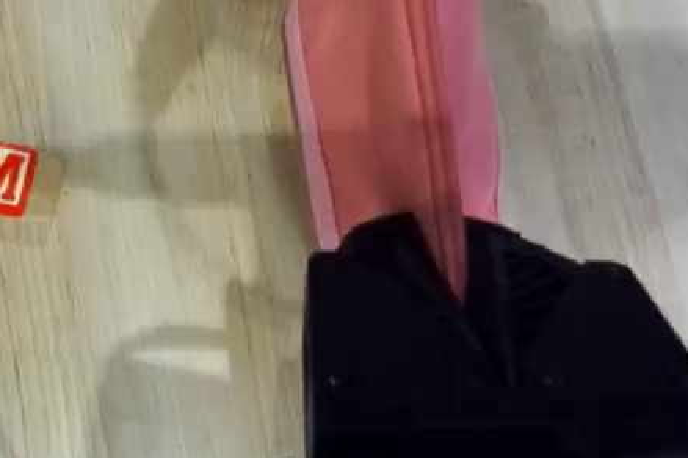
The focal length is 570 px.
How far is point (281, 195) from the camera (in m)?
0.27
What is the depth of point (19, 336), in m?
0.26
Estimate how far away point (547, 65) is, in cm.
27.3
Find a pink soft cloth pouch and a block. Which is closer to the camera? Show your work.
Pink soft cloth pouch: pixel (386, 57), depth ≈ 18.8 cm
Block: pixel (10, 181), depth ≈ 23.5 cm
Compare the depths: 18.8 < 23.5
Closer: pink soft cloth pouch
